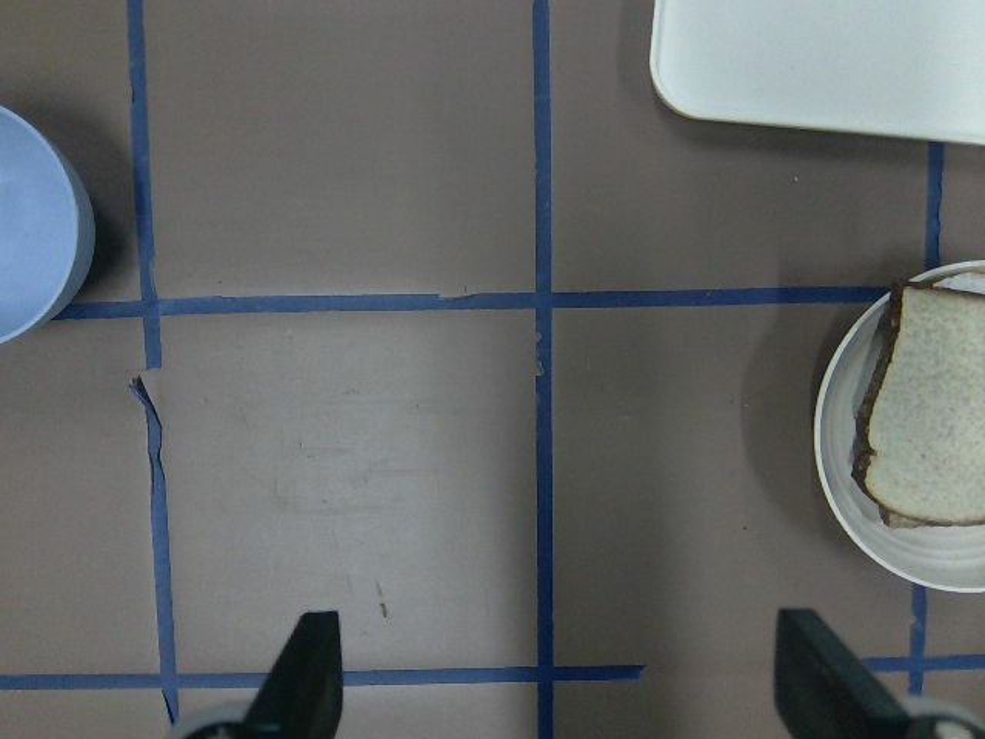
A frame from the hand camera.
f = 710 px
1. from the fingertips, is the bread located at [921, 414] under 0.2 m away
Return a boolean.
false
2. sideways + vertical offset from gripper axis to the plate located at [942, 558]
right 0.270 m, then down 0.091 m
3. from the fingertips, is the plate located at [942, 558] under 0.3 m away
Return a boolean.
false
